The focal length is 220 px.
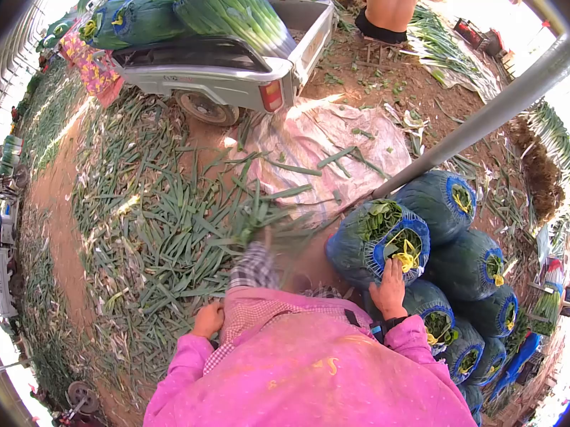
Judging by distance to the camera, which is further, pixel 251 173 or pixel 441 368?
pixel 251 173

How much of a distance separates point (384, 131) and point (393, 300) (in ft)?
3.90

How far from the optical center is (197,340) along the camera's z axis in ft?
1.32

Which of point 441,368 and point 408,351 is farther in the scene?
point 408,351

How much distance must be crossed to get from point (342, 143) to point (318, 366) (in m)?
1.29

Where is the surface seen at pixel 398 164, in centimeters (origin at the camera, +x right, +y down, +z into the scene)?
(73.0, -31.9, 125.8)

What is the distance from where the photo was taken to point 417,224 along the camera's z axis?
56.9cm

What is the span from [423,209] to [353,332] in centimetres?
49.9

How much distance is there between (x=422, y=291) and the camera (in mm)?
590

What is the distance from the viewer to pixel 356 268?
1.961 ft

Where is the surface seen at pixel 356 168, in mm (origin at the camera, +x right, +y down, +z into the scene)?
(432, -278, 1269)

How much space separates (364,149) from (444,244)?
0.80 m

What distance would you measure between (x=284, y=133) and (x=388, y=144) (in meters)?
0.67

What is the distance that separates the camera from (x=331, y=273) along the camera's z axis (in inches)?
48.12

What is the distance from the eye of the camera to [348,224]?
2.127ft

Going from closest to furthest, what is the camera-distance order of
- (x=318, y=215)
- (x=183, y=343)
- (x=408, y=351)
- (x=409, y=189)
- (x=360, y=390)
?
(x=360, y=390) → (x=408, y=351) → (x=183, y=343) → (x=409, y=189) → (x=318, y=215)

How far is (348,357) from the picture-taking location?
215 mm

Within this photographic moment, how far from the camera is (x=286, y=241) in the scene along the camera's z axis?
1.23 meters

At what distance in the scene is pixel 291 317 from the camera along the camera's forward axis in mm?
378

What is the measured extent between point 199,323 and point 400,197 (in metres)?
0.82

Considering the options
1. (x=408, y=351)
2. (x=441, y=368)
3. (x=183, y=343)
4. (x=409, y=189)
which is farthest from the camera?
(x=409, y=189)

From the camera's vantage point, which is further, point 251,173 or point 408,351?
point 251,173

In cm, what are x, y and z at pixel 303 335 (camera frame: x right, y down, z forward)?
(3.0, 19.9, 31.9)
